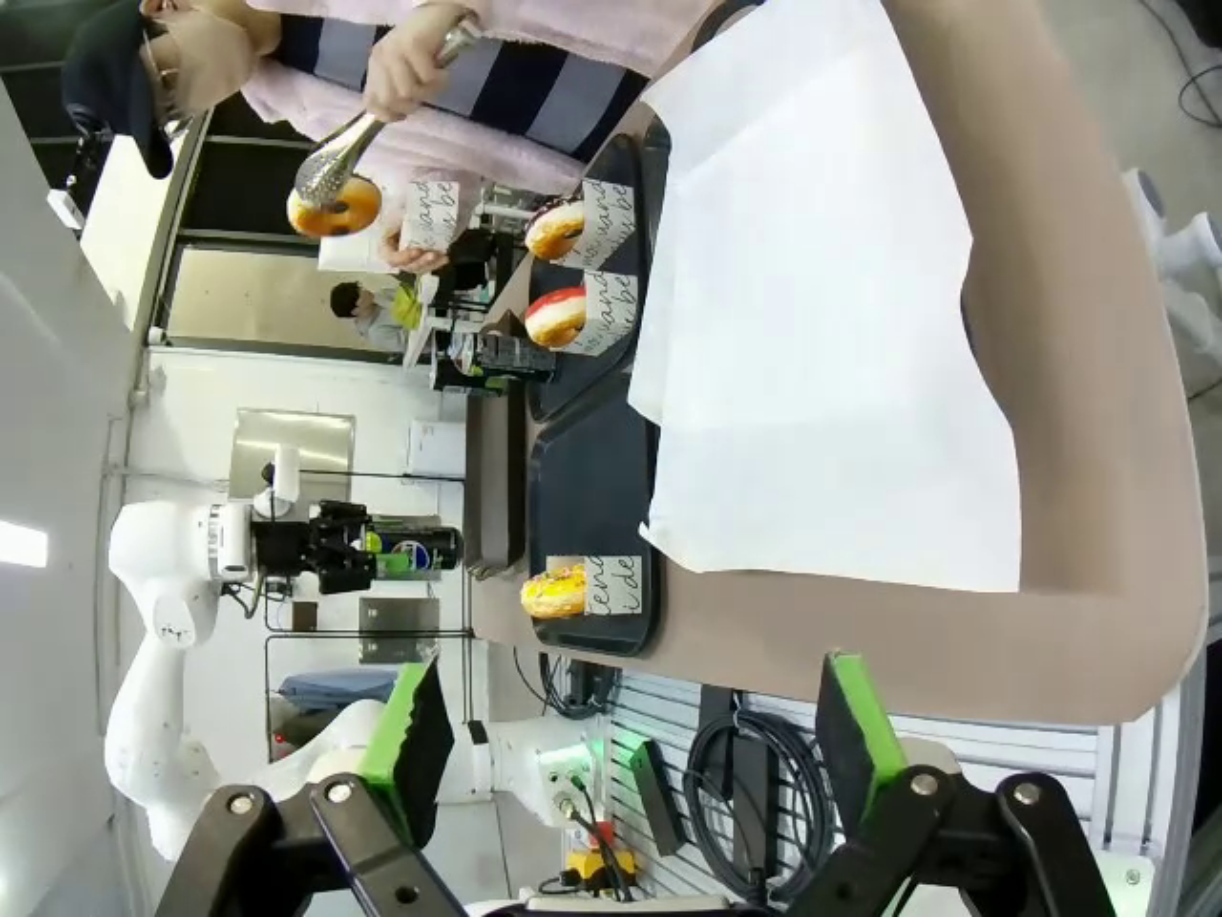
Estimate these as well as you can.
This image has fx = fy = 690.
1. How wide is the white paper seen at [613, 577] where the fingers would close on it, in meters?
Something like 0.046 meters.
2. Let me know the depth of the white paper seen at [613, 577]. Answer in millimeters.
It's about 599 millimeters away.
